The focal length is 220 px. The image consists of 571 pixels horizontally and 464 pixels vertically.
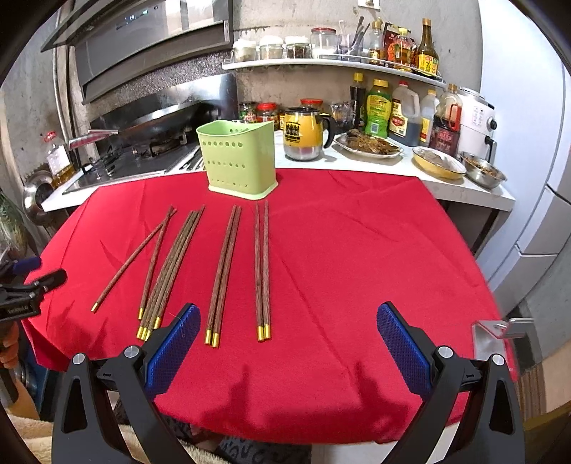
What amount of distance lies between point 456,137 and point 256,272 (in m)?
0.780

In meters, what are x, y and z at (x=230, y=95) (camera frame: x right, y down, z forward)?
(-0.234, -0.601, 0.722)

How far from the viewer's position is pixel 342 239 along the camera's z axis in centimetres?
31.8

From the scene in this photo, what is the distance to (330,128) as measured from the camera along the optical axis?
459 mm

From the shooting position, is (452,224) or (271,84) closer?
(452,224)

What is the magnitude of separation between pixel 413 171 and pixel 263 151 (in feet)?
1.390

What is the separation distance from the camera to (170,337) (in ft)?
0.253

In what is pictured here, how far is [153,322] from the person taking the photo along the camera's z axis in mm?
216

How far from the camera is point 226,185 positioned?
0.411 m

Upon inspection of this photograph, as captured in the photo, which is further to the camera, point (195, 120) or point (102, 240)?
point (195, 120)

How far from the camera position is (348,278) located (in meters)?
0.266

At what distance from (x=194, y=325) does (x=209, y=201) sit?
0.345 metres

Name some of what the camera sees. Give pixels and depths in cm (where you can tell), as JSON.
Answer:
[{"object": "white counter", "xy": [464, 189], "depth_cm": 47.7}, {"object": "metal bowl", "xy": [484, 173]}, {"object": "holder", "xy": [238, 162], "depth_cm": 36.1}, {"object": "yellow mug", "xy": [303, 134], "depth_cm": 47.8}]

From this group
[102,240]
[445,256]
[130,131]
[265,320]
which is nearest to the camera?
[265,320]

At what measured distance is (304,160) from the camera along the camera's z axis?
53.9cm

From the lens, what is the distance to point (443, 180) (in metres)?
0.483

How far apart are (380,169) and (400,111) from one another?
377 millimetres

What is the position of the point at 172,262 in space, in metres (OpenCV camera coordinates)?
(-0.167, 0.027, 0.286)
